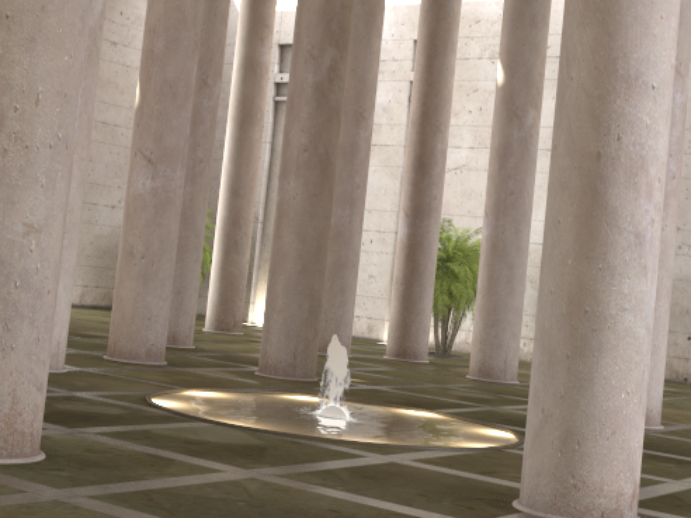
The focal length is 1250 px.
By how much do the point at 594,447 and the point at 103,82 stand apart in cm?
2504

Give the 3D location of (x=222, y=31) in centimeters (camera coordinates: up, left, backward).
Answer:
(387, 209, -2096)

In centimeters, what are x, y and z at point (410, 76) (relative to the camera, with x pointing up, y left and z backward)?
(444, -158, -3015)

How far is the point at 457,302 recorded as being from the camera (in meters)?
26.5

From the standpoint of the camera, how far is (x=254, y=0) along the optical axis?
26584mm

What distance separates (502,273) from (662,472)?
9416 millimetres

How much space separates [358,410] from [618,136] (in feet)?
20.6

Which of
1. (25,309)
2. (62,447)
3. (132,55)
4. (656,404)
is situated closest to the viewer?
(25,309)

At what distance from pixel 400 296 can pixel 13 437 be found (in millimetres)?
15920

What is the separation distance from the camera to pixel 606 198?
851 centimetres

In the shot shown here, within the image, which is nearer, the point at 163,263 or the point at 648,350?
the point at 648,350

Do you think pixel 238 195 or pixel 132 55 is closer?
pixel 238 195

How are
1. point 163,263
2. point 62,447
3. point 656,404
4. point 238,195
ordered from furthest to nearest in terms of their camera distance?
1. point 238,195
2. point 163,263
3. point 656,404
4. point 62,447

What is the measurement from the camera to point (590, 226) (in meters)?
8.53

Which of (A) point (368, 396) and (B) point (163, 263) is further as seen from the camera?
(B) point (163, 263)

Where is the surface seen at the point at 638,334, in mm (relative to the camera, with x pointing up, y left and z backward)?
(-506, -1973, -8573)

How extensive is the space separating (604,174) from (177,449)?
3850 millimetres

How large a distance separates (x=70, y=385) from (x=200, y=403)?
1476mm

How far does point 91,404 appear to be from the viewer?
38.8 ft

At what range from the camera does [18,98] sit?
323 inches

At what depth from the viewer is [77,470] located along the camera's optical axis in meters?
8.27

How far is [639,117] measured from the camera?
28.0 feet

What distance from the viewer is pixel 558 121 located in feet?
28.9
